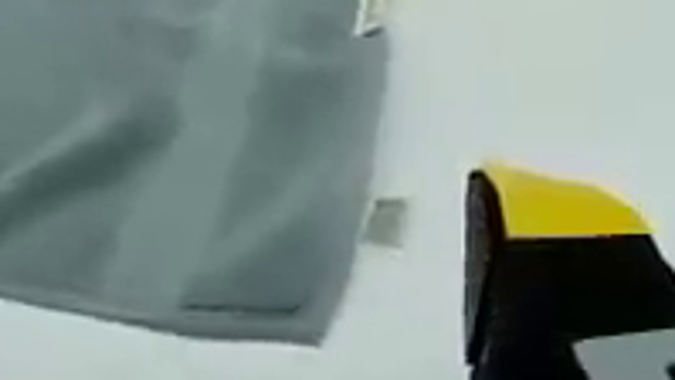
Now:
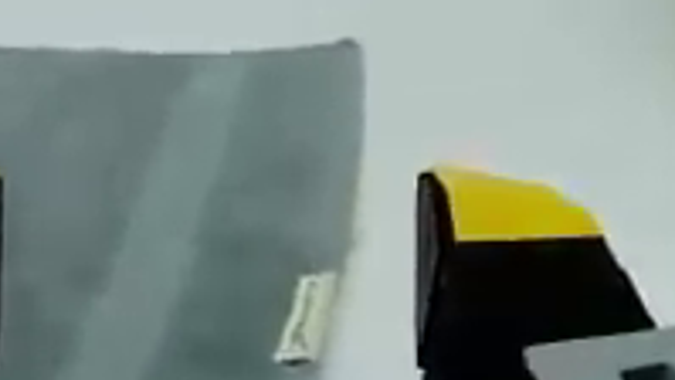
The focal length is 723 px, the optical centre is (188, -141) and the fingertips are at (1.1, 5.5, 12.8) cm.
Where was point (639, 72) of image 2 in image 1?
out of view
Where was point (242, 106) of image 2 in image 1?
out of view
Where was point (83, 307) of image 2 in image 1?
[198, 23]
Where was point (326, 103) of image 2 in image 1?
out of view
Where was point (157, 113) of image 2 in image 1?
out of view
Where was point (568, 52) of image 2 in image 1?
out of view
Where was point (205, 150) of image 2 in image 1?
out of view
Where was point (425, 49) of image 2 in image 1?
out of view
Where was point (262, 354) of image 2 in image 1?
[345, 32]
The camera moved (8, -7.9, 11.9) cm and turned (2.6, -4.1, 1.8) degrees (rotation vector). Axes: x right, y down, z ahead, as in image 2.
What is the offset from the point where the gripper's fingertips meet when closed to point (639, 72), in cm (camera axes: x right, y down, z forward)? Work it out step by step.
Match in image 1: out of view, so can't triangulate
Depth by eye: about 27.3 cm
Right of the camera: about 20.7 cm
Down from the camera: about 9.8 cm
From the fingertips = (right, down, depth) - fingertips = (20.7, 9.8, 27.3) - (1.1, 5.5, 12.8) = (19.6, 4.3, 14.5) cm
Would the fingertips close on that exact spot? no
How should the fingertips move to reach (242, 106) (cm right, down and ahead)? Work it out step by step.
Match in image 1: out of view, so can't triangulate
Depth by eye: about 34.5 cm
Right of the camera: about 2.7 cm
Down from the camera: about 12.4 cm
From the fingertips = (right, down, depth) - fingertips = (2.7, 12.4, 34.5) - (1.1, 5.5, 12.8) = (1.6, 6.9, 21.7) cm
Would the fingertips close on that exact spot? no
